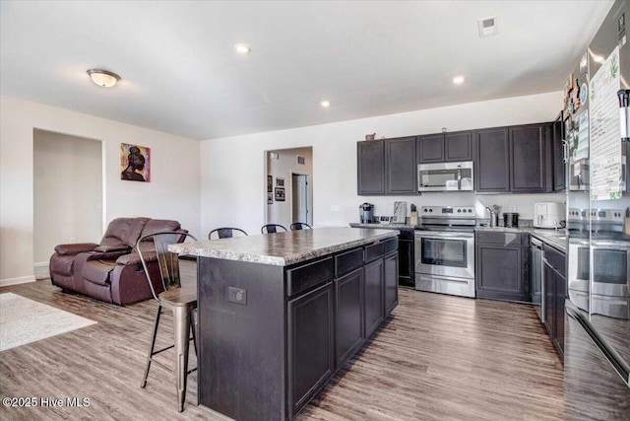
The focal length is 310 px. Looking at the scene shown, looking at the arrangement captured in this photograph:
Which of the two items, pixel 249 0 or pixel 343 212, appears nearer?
pixel 249 0

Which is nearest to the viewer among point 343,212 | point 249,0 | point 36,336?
point 249,0

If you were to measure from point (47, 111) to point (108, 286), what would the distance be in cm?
329

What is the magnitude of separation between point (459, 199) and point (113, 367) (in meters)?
4.61

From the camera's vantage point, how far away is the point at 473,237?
157 inches

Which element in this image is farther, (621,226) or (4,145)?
(4,145)

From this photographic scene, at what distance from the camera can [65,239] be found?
255 inches

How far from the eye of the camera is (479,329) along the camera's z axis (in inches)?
118

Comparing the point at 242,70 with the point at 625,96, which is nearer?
the point at 625,96

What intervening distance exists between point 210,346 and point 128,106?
462cm

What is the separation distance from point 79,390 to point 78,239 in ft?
19.4

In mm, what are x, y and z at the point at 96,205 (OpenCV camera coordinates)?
(-4906, -111, 6898)

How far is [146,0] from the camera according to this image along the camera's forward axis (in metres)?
2.36

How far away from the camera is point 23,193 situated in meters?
4.72

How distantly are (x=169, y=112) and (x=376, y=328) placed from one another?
187 inches

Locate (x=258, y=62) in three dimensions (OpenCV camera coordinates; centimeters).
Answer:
(-62, -162, 336)

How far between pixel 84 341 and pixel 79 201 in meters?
5.21

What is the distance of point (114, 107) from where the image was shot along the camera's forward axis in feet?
16.3

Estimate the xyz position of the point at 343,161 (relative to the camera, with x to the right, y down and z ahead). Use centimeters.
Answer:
(52, -91, 568)

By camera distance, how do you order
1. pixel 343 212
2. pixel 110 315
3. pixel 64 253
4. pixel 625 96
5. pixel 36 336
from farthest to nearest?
pixel 343 212, pixel 64 253, pixel 110 315, pixel 36 336, pixel 625 96

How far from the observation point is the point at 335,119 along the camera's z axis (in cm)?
559

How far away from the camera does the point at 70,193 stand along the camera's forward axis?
21.5ft

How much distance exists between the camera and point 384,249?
2939 millimetres
